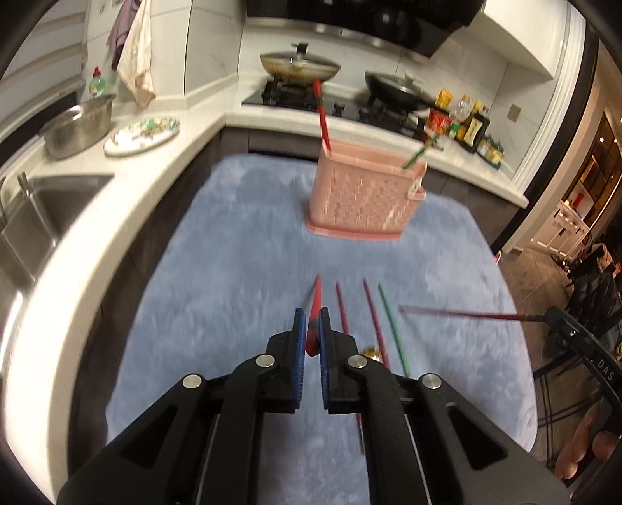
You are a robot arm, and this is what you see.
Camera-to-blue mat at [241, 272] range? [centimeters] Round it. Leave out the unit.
33
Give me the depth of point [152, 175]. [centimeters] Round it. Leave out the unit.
34
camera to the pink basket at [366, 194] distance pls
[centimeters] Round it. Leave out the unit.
35
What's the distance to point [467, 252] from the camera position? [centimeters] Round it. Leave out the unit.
46
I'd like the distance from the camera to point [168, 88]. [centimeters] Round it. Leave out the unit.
51
